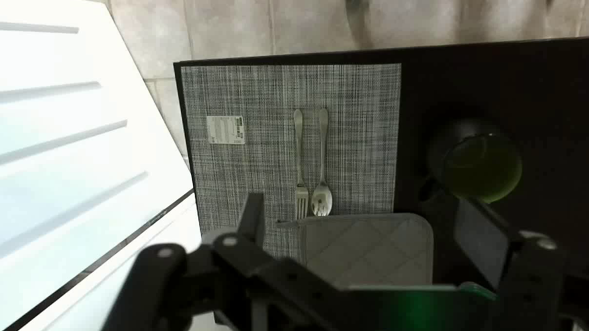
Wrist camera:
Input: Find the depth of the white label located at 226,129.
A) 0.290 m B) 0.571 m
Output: B) 0.571 m
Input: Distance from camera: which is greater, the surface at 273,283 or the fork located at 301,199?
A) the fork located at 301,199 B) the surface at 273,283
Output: A) the fork located at 301,199
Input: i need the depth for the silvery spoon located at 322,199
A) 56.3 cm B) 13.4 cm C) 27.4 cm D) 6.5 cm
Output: A) 56.3 cm
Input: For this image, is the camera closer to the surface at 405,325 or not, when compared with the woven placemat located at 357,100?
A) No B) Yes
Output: B) Yes
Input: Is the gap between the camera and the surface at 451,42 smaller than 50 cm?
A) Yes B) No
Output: B) No
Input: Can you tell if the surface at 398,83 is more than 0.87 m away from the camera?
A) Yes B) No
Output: B) No
